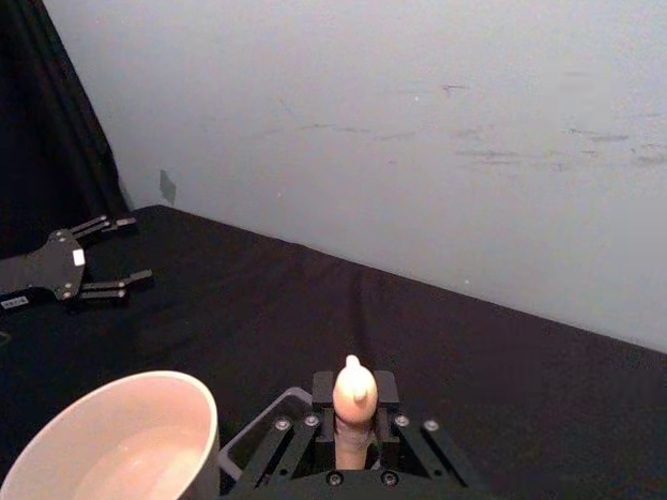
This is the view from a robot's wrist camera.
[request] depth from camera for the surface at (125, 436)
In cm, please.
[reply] 32.6 cm
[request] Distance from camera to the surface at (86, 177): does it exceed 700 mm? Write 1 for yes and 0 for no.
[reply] 1
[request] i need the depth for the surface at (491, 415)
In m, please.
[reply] 0.330 m
